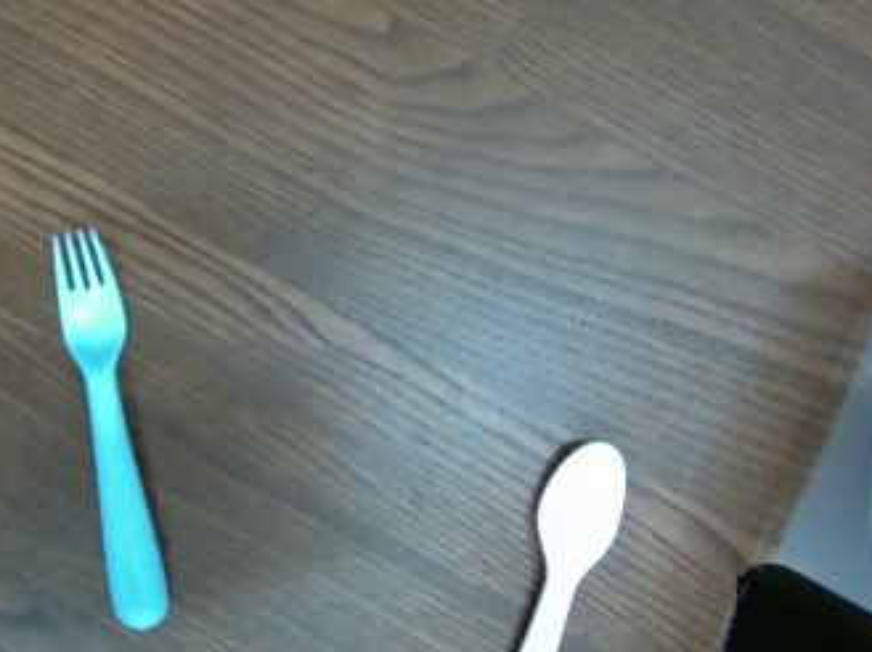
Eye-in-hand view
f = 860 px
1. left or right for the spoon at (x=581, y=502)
Right.
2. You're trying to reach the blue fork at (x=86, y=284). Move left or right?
Easy: left.
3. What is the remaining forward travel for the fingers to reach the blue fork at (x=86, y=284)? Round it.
I'd say 9 inches.
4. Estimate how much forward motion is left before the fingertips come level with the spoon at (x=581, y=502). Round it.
Roughly 8 inches ahead of the tips.
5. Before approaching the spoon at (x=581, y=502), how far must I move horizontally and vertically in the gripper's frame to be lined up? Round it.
Aligning the claw with the spoon at (x=581, y=502) in the gripper's own frame takes 4 inches right and 6 inches down.
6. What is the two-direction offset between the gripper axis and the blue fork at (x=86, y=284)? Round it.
The gripper should go 4 inches left and 3 inches down.
